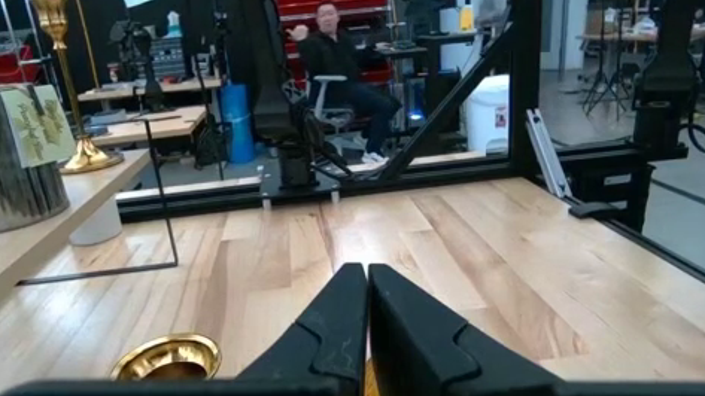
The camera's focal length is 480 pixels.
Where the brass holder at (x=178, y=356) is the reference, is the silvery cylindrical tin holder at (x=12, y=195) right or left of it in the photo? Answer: left
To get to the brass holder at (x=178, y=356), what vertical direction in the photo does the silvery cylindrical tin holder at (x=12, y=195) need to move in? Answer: down
